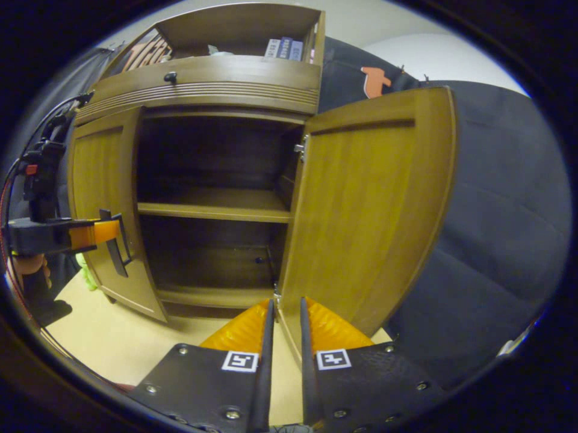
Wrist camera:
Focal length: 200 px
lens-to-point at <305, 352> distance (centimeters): 7
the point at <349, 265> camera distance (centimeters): 20
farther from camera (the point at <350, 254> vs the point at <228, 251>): point at <228, 251>
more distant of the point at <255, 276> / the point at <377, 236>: point at <255, 276>
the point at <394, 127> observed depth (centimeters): 13
